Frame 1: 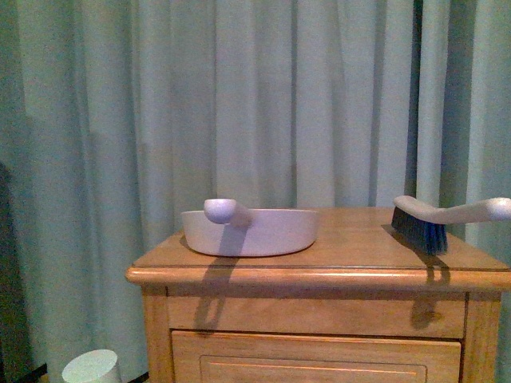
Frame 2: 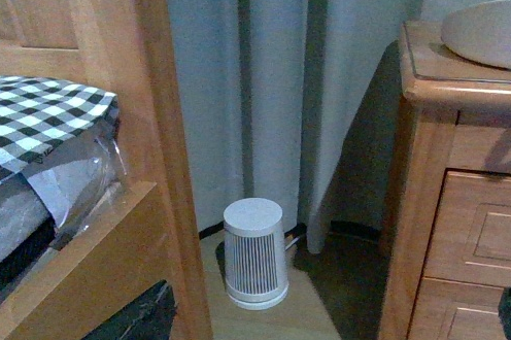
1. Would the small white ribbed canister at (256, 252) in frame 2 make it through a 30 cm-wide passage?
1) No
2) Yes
2
